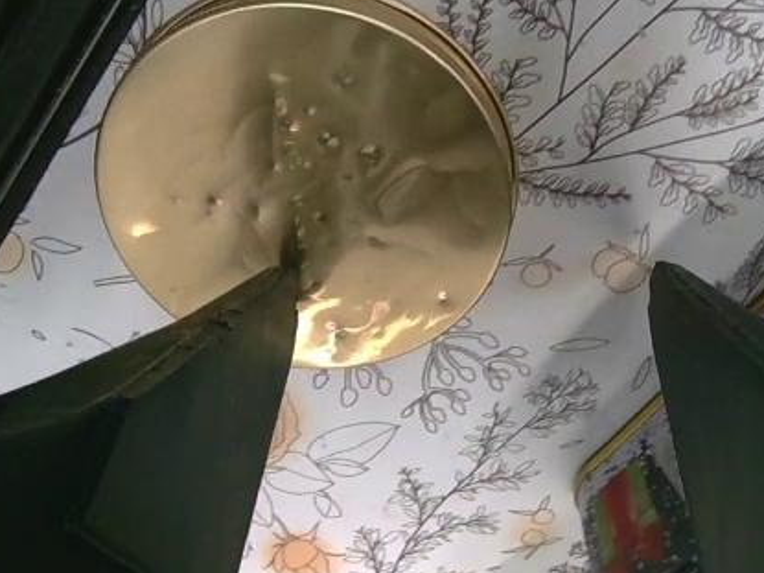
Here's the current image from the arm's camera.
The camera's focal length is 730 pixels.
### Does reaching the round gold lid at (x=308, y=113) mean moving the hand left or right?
Left

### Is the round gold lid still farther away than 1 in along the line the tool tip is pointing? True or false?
False

